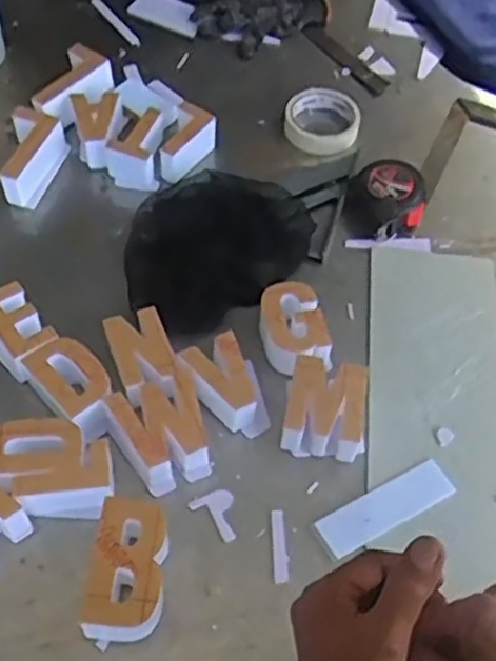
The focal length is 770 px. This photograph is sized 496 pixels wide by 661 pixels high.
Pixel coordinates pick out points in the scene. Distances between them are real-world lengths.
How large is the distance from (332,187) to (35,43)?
1.448ft

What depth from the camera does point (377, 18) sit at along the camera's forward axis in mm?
1103

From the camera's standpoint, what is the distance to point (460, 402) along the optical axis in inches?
30.54

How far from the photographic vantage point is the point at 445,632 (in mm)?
430

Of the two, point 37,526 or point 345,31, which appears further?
point 345,31

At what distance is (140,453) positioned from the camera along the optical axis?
2.231 ft

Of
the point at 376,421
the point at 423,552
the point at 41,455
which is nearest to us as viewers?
the point at 423,552

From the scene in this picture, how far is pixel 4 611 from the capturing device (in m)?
0.62

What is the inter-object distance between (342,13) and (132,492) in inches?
29.24

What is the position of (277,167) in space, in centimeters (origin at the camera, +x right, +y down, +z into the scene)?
(3.5, -19.2, 94.0)

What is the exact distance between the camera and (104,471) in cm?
67.4

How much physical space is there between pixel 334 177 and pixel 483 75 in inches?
12.00

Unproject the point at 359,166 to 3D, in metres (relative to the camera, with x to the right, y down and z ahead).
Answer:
(0.132, -0.192, 0.935)

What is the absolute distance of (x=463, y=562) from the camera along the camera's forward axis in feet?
2.23

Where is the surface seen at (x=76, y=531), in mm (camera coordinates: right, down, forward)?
(-152, 178, 668)

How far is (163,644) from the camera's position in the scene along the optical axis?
61.5cm

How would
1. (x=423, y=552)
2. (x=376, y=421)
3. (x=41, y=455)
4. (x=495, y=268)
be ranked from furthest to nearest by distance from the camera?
1. (x=495, y=268)
2. (x=376, y=421)
3. (x=41, y=455)
4. (x=423, y=552)

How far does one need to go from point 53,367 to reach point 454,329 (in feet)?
1.36

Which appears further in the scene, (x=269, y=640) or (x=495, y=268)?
(x=495, y=268)

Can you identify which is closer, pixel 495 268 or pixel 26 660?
pixel 26 660

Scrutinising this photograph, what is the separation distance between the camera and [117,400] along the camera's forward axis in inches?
27.26

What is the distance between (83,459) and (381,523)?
27.2 cm

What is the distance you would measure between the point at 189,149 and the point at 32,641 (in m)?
0.59
